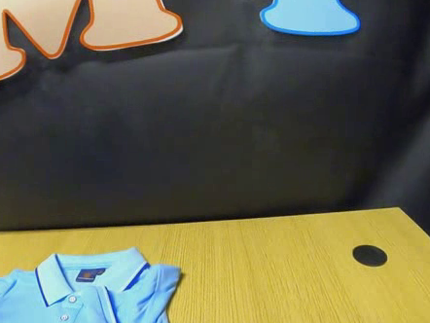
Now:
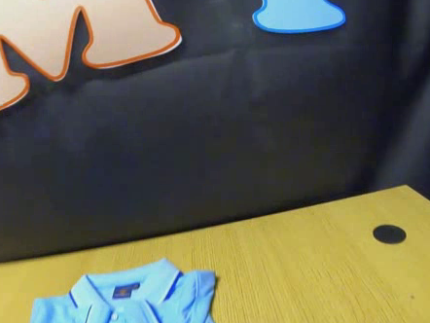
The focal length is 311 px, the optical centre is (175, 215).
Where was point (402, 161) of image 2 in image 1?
[398, 183]
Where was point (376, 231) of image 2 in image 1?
[357, 250]
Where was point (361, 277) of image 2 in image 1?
[329, 295]
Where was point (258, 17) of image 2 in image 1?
[265, 14]
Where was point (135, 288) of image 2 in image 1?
[99, 273]
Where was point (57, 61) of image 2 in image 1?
[56, 40]
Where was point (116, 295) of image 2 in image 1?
[79, 277]
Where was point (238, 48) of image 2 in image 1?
[241, 43]
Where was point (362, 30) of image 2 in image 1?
[376, 41]
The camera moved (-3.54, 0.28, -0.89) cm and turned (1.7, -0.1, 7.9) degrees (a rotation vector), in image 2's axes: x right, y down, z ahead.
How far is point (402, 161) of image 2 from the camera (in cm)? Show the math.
Same point in image 1: (398, 183)
Lens distortion: too large to triangulate
Depth: about 51.1 cm
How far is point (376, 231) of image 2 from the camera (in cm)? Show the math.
Same point in image 1: (357, 250)
Lens distortion: too large to triangulate
Depth: about 40.8 cm
